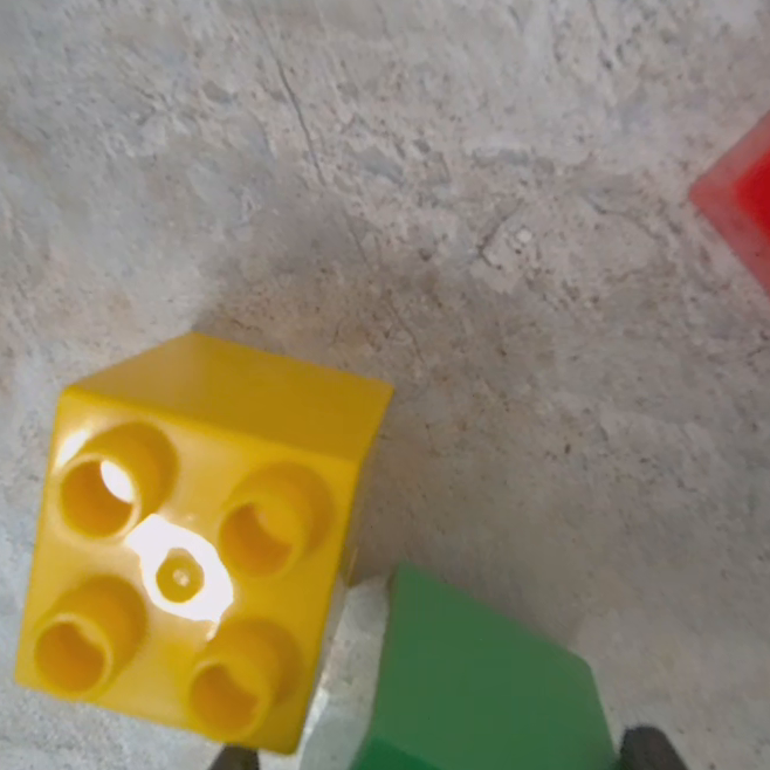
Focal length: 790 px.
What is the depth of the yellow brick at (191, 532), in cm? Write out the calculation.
Actual size ≈ 3.2 cm
Endpoints: (43, 494), (343, 572)
Size in the image = √((343 - 43)² + (572 - 494)²) = 310 px
Distance = focal length · actual size / size in the image = 790 · 3.2 / 310 = 8.2 cm
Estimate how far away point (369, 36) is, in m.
0.110
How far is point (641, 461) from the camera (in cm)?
11.6
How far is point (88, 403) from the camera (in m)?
0.082
